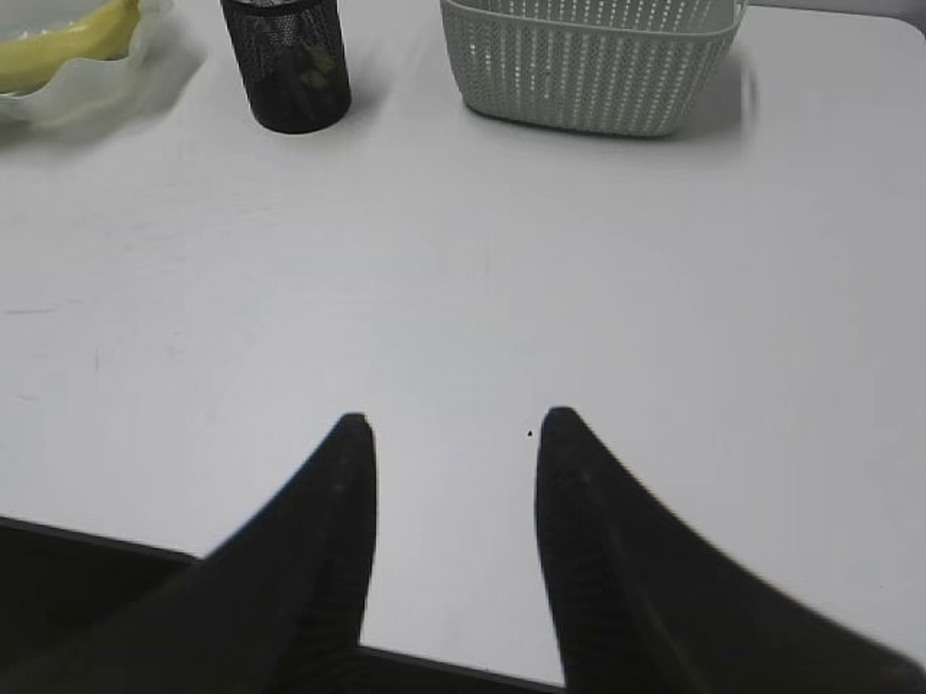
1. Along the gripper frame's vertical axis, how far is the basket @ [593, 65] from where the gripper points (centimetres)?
Up 3.4 cm.
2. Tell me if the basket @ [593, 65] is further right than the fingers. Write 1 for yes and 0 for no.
1
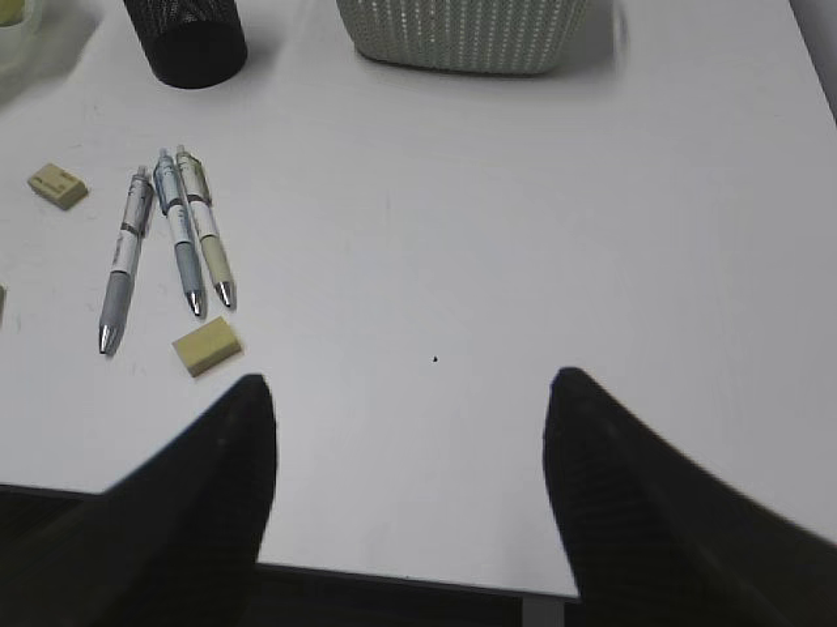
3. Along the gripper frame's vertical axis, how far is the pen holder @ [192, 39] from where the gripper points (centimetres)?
Up 4.6 cm.
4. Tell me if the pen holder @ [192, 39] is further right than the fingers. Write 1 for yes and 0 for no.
0
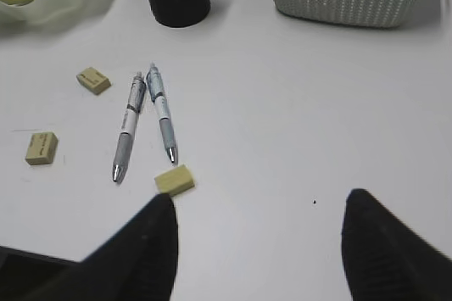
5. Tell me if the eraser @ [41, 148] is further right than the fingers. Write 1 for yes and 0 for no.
0
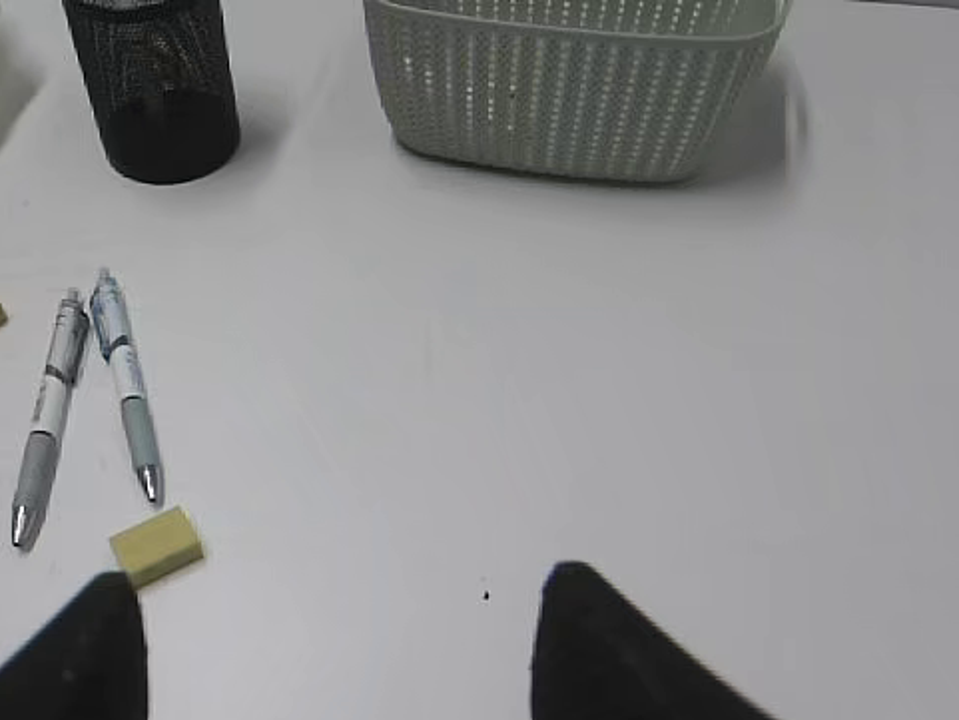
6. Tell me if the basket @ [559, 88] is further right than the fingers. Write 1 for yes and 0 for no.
1
